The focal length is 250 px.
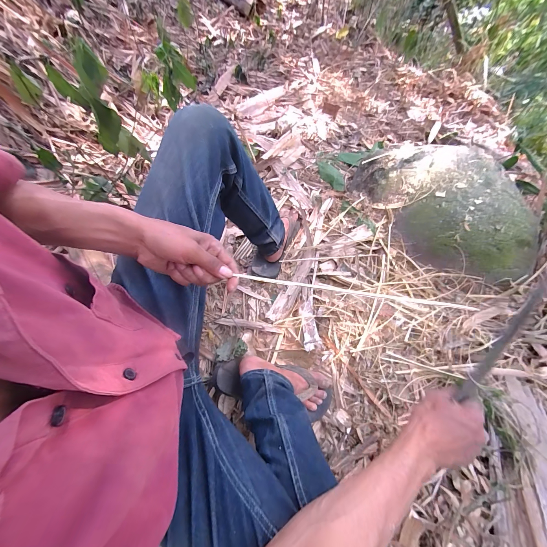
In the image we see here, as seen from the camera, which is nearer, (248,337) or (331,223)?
(248,337)

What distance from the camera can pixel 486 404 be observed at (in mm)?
546

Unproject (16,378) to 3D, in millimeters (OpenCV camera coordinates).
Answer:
(-128, 52, 126)

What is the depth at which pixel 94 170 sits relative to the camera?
78.1 cm

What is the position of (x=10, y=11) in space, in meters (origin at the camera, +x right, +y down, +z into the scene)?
(-0.925, -0.920, 0.894)

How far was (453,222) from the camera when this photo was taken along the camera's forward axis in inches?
26.21

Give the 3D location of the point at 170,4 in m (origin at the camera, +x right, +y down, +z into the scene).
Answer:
(-0.644, -1.686, 1.593)

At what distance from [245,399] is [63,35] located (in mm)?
1544

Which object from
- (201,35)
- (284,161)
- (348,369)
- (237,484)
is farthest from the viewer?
(201,35)

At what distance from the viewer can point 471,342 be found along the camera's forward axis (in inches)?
24.84

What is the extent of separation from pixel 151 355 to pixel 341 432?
1.562 ft

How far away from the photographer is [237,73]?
4.511ft

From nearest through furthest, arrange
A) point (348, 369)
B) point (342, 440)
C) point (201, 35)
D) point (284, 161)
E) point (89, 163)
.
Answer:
point (342, 440) → point (348, 369) → point (89, 163) → point (284, 161) → point (201, 35)

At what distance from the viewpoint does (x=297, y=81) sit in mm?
1523

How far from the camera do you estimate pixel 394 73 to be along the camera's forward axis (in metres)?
1.631

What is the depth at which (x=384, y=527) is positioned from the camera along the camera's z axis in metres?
0.247

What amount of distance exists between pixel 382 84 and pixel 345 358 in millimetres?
1818

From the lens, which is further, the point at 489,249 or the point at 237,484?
the point at 489,249

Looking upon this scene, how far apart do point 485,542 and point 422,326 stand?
1.306 feet

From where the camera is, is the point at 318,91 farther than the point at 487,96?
No

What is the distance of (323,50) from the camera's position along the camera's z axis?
160.9 centimetres

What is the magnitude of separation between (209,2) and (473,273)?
236.2 cm

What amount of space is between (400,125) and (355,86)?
0.392 meters
